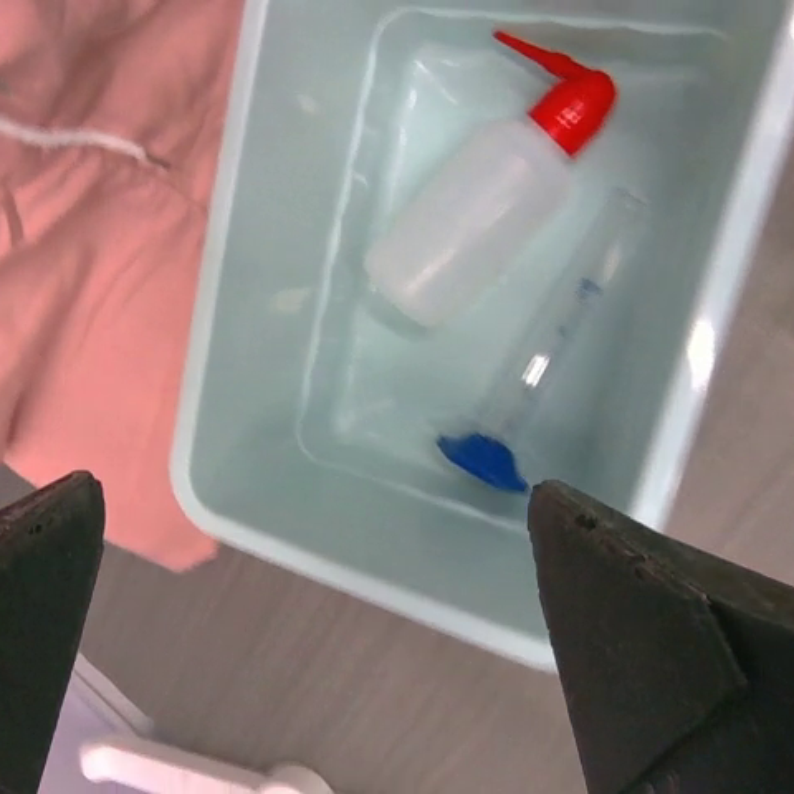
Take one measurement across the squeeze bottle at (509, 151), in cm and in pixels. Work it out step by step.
True size ≈ 15.0 cm
Edge pixels: (413, 318), (565, 56)
Size in the image = √((565 − 413)² + (318 − 56)²) = 303 px
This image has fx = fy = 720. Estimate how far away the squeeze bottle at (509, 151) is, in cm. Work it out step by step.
Distance from the camera = focal length × true size / size in the image = 720 × 15.0 / 303 = 35.6 cm
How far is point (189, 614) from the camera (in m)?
0.54
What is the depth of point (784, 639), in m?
0.07
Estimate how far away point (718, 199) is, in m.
0.26
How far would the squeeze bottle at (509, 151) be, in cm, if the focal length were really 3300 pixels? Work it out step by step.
Distance from the camera = focal length × true size / size in the image = 3300 × 15.0 / 303 = 163.4 cm
